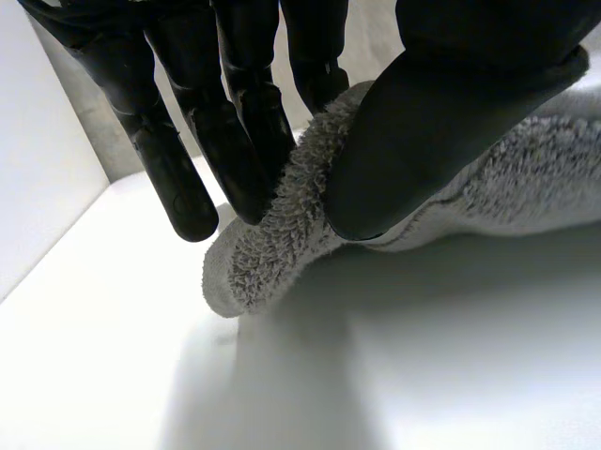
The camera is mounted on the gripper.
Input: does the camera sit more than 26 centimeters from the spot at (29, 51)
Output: yes
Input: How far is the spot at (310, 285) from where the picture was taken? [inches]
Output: 12.0 inches, roughly.
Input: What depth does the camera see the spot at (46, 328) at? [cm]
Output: Roughly 33.8 centimeters from the viewpoint.
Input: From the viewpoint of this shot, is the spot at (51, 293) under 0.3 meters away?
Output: no
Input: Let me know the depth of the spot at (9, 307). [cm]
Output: Close to 38.9 centimeters.
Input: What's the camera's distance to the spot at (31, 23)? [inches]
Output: 24.4 inches, roughly.
